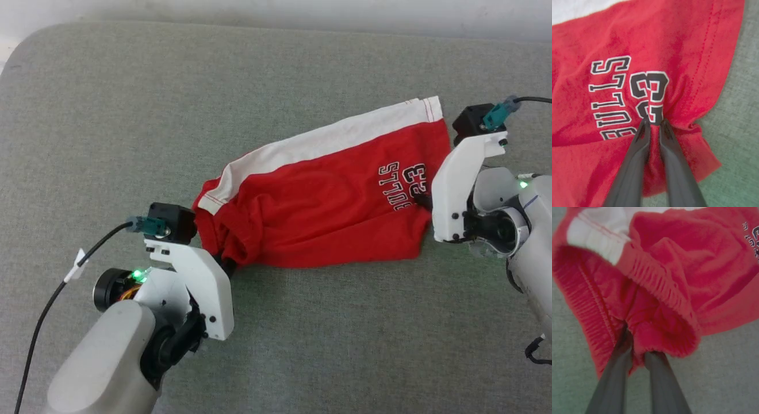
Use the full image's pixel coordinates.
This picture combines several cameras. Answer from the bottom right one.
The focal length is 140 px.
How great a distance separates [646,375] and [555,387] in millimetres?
61

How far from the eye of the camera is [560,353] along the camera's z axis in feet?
0.292

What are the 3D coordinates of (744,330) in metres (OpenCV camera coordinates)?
(0.089, 0.020, 0.149)

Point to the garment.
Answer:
(667, 276)

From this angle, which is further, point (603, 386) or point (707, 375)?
point (707, 375)

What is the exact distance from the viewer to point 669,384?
6.1cm

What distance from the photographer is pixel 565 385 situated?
3.44 inches

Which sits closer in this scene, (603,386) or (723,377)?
(603,386)

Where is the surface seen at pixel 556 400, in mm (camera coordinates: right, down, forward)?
(-63, 58, 85)

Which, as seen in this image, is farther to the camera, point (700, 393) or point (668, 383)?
point (700, 393)

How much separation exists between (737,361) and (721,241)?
0.117 meters

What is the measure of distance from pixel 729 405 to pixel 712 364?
4.1 centimetres

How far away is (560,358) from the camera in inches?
3.48

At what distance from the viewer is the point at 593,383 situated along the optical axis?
0.093m

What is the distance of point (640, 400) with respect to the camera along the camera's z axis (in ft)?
0.339

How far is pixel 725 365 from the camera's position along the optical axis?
134 mm

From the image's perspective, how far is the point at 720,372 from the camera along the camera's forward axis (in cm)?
13.1

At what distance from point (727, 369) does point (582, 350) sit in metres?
0.125
